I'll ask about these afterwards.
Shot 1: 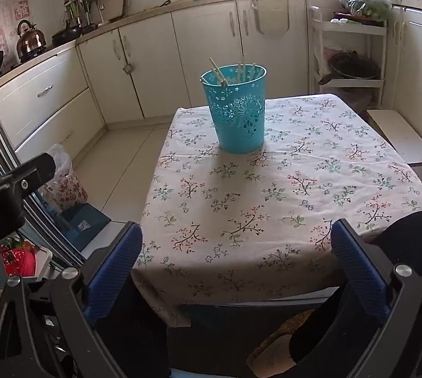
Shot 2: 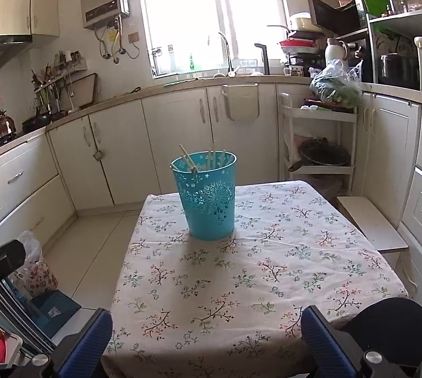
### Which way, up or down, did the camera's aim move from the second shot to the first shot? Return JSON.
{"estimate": "down"}

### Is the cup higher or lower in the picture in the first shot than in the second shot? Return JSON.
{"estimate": "higher"}

